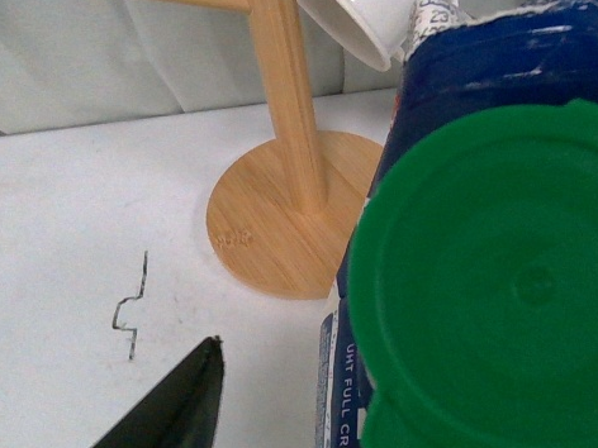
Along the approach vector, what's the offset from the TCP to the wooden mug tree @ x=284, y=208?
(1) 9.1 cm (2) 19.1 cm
(2) 19.1 cm

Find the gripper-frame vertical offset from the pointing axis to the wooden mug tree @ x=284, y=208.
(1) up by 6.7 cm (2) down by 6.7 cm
(2) down by 6.7 cm

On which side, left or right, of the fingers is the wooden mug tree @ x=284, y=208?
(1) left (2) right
(1) left

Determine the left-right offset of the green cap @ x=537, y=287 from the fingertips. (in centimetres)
right by 1.5 cm

